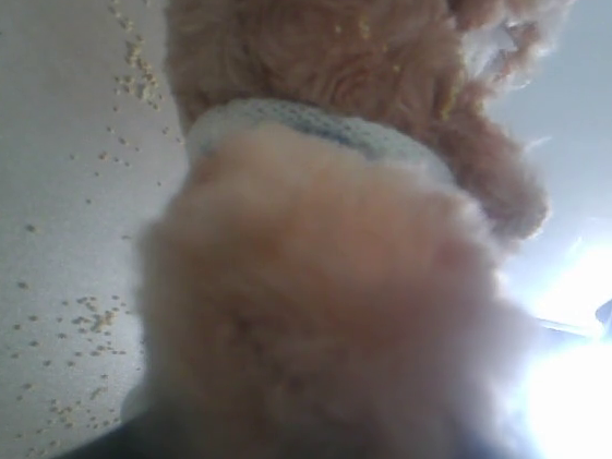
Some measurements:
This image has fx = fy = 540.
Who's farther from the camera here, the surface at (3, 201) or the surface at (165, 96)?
The surface at (165, 96)

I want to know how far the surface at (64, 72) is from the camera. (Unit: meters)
0.170 meters

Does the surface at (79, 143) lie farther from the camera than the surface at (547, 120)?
No

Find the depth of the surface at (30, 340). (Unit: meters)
0.175 meters

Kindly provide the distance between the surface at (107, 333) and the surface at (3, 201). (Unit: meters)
0.072 meters

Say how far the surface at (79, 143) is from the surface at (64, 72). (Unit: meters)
0.023 meters

